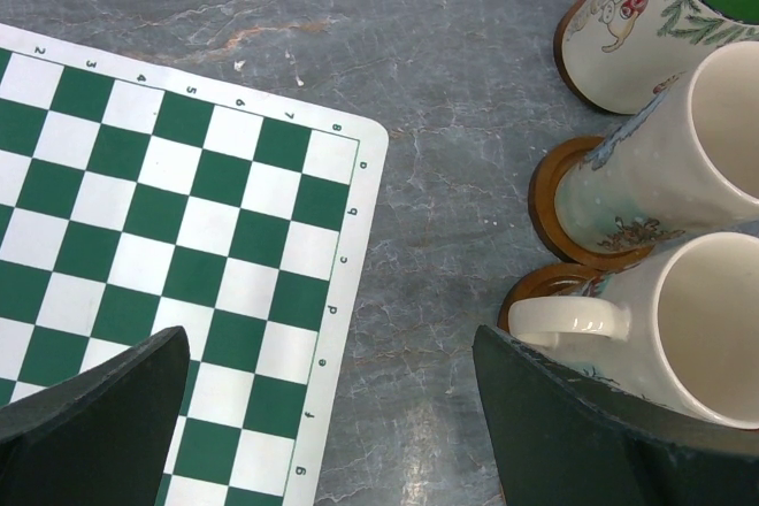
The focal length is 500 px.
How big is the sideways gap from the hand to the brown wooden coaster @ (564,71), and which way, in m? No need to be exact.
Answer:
Right: 0.19 m.
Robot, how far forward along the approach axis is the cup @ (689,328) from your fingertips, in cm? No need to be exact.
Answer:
8 cm.
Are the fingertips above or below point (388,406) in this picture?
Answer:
Above.
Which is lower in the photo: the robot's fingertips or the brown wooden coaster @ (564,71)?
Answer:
The robot's fingertips.
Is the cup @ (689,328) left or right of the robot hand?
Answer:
Right.
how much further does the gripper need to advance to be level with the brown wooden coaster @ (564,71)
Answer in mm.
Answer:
306 mm.
